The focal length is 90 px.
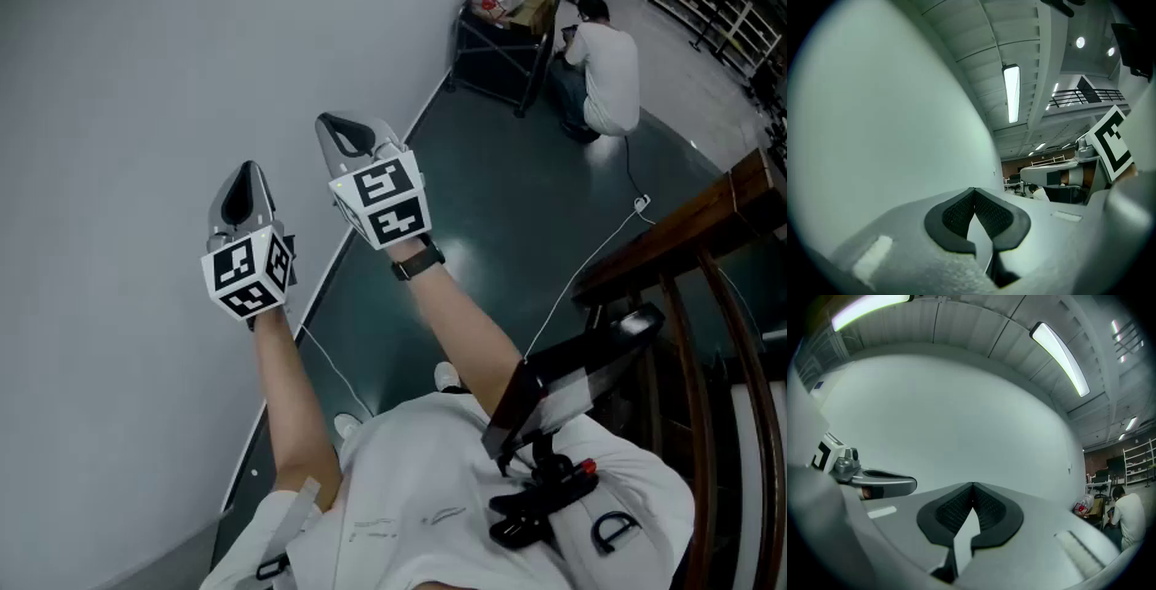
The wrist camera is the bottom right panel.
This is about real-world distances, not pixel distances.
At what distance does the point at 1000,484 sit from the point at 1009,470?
0.103m

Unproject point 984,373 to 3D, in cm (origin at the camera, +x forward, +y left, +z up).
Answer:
(62.1, -9.1, 53.9)

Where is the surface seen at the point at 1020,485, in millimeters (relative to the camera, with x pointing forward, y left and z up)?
(482, -307, -307)

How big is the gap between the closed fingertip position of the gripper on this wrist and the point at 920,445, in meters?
0.359

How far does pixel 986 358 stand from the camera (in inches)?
27.77

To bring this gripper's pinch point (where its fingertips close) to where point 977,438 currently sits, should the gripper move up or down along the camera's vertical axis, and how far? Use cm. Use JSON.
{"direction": "up", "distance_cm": 5.7}

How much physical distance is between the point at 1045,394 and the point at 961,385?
119.0 cm

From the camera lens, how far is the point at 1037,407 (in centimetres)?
74.7

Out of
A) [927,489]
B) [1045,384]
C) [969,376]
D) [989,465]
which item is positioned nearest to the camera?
[927,489]

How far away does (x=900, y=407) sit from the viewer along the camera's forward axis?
1.213ft

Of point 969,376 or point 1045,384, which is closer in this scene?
point 969,376

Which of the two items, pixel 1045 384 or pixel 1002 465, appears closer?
pixel 1002 465

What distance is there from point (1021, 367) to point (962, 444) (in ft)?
3.647

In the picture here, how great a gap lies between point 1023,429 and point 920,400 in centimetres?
71.6

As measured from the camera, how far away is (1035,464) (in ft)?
1.832

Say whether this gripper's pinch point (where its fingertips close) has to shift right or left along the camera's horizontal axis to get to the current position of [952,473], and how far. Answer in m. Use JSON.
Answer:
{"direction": "left", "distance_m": 0.092}

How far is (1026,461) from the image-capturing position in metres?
0.538

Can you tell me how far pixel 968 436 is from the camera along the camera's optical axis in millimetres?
455

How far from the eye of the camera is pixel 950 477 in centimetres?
38.0

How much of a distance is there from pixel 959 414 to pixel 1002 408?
31.5cm

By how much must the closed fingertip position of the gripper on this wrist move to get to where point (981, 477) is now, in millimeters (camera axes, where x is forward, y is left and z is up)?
(316, -45, -146)

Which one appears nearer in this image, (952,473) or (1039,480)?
(952,473)

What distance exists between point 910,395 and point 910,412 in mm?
115

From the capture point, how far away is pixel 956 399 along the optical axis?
48.2 cm

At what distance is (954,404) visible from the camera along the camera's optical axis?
1.554 feet

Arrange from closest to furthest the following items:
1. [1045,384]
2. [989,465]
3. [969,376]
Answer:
1. [989,465]
2. [969,376]
3. [1045,384]

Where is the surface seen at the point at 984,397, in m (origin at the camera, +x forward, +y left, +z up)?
(0.552, -0.074, 0.278)
